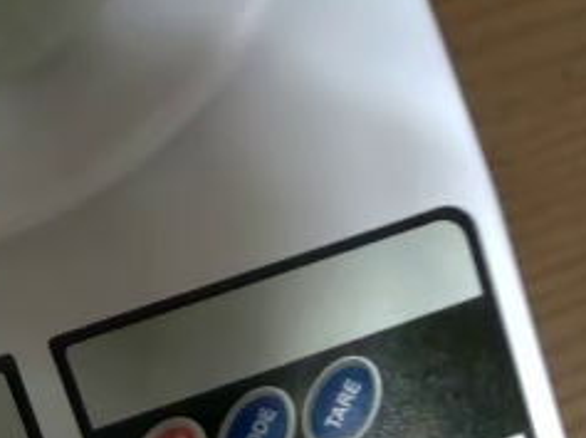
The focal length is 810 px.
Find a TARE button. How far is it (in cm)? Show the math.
Location: (347, 389)
Opposite edges: (305, 404), (379, 404)
Span in the image = 379 - 305 = 74 px
True span ≈ 1.2 cm
Distance from the camera = focal length * true span / span in the image = 810 * 1.2 / 74 = 13.1 cm
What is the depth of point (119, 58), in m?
0.112
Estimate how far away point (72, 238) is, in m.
0.119
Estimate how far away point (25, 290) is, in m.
0.118
